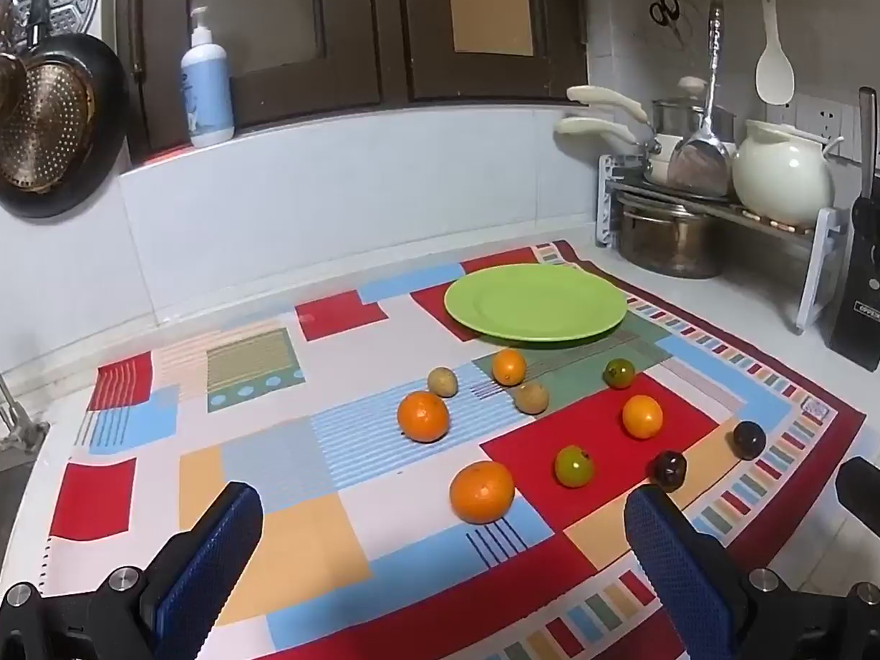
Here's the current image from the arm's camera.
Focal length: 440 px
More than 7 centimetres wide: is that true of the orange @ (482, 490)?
no
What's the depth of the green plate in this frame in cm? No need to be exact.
About 55 centimetres.
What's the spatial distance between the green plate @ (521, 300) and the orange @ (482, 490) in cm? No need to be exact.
My estimate is 34 centimetres.
